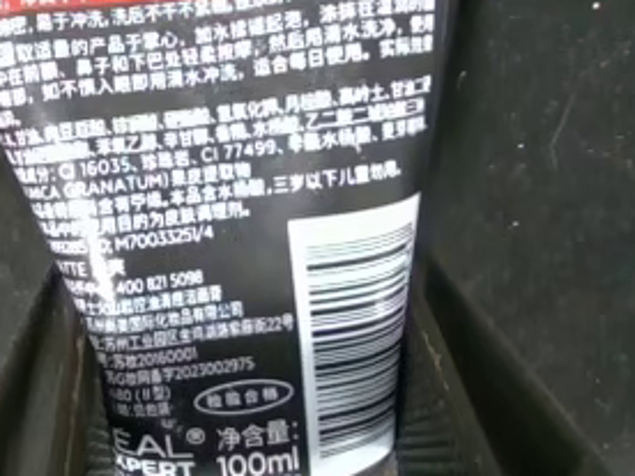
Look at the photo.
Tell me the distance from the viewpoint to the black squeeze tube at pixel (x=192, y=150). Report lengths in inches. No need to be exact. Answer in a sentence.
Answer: From the viewpoint of this photo, the black squeeze tube at pixel (x=192, y=150) is 3 in away.
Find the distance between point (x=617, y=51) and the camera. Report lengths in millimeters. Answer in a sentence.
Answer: The camera is separated from point (x=617, y=51) by 123 mm.
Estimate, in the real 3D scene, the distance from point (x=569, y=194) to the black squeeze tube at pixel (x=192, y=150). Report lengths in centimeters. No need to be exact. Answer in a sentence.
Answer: Point (x=569, y=194) and the black squeeze tube at pixel (x=192, y=150) sit about 8 cm from each other.
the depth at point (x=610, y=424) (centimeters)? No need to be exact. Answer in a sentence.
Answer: Relative to the camera, point (x=610, y=424) sits at a depth of 17 cm.
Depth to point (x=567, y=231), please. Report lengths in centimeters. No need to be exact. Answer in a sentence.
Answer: Point (x=567, y=231) appears at a camera distance of 14 cm.
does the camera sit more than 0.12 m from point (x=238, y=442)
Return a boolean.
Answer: false
